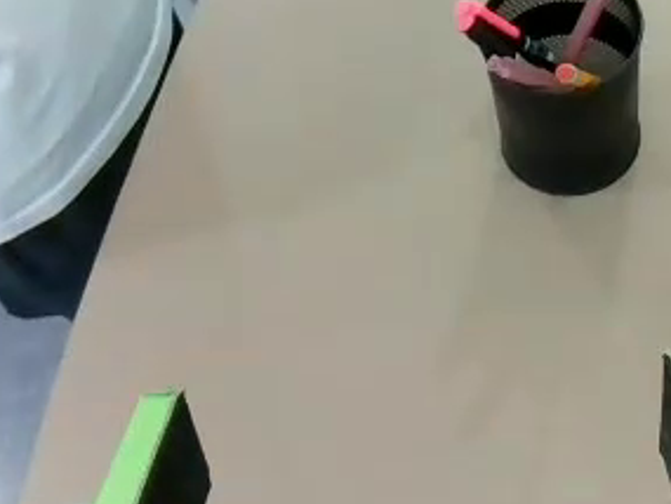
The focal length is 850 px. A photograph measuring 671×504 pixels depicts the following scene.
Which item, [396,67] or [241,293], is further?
[396,67]

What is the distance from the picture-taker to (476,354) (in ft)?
1.447

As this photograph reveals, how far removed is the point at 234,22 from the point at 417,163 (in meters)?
0.191

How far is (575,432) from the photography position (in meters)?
0.408

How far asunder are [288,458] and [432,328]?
0.339ft

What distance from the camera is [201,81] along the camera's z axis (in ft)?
1.907

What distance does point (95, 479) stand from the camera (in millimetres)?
471

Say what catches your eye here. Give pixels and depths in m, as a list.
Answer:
- pen holder (566, 81): 0.380 m

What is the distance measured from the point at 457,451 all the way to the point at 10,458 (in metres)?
1.431

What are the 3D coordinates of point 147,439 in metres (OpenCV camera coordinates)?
(-0.031, 0.031, 0.136)

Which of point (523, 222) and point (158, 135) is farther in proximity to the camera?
point (158, 135)

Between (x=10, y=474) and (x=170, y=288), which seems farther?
(x=10, y=474)

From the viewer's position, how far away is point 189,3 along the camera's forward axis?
6.222 feet

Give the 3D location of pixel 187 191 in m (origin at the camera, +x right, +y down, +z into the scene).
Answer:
(-0.095, -0.037, 0.542)

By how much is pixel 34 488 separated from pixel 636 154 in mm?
402

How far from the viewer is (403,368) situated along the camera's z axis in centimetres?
44.9

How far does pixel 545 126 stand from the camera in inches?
16.21

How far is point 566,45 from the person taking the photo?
40.1 centimetres
